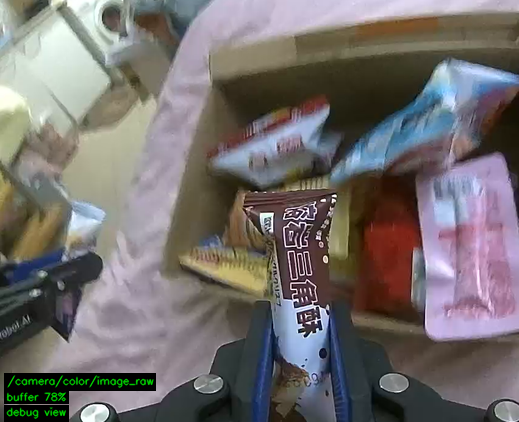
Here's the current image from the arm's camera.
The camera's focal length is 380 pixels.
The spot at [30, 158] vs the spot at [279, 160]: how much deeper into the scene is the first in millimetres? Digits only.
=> 1670
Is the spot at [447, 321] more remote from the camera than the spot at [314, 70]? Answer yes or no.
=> No
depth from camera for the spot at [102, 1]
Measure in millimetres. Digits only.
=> 2407
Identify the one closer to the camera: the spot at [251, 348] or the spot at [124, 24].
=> spot at [251, 348]
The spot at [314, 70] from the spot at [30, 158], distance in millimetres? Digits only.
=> 2223
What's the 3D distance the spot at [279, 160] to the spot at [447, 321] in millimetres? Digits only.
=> 177
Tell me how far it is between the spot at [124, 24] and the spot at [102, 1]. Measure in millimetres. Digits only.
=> 2028
